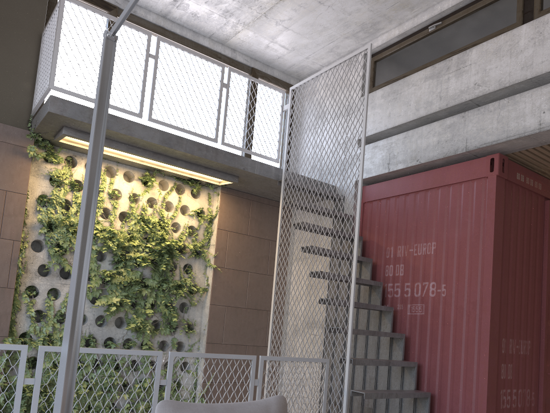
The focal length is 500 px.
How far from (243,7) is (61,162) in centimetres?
289

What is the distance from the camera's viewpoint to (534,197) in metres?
5.57

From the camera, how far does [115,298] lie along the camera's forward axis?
5757 mm

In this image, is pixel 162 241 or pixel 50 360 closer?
pixel 50 360

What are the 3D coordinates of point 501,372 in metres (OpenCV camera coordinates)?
(2.26, 1.64, 4.82)

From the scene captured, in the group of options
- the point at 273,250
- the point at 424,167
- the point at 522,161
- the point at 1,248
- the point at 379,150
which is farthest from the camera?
the point at 273,250

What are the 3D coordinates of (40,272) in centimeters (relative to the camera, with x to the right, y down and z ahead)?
(-267, 74, 561)

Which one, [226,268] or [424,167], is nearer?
[424,167]

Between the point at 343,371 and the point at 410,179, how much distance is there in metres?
2.47

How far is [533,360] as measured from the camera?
5214mm

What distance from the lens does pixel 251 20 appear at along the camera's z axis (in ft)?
22.3

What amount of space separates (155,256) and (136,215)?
553mm

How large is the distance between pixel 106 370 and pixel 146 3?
4518 mm

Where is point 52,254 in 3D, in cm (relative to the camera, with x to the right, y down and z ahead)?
(-248, 53, 552)

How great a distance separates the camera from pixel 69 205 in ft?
19.1

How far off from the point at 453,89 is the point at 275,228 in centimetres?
292

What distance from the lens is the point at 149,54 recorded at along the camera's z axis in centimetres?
554

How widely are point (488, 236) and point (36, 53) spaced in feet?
16.9

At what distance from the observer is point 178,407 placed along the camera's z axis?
1.61m

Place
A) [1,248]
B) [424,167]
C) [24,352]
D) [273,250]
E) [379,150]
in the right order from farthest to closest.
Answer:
[273,250], [379,150], [424,167], [1,248], [24,352]

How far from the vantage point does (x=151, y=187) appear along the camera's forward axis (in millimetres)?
6381

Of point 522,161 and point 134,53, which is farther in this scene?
point 134,53

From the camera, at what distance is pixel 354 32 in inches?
270
